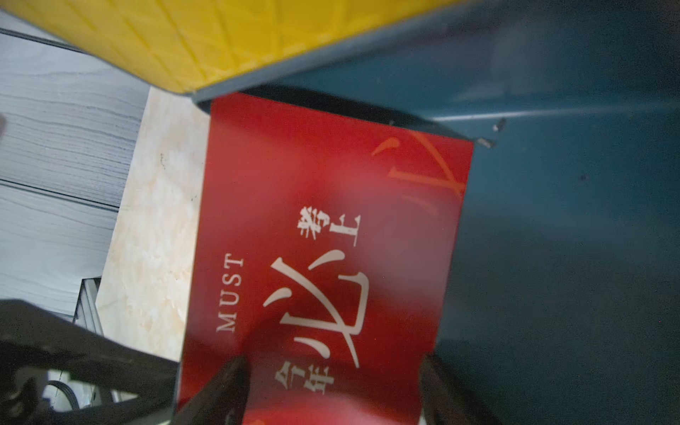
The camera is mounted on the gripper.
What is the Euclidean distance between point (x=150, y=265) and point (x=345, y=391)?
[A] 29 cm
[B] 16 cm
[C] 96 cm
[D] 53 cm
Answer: A
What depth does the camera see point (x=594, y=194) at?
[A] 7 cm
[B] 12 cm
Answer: A
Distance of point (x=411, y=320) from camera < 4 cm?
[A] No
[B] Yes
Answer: A
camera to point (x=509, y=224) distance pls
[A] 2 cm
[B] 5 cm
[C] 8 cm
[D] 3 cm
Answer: C
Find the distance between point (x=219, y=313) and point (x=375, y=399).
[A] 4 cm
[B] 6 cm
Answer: B
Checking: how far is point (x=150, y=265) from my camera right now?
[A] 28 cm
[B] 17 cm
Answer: A
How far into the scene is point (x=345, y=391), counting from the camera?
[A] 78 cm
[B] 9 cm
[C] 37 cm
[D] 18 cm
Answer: B
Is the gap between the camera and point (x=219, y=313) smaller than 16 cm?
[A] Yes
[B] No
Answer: A
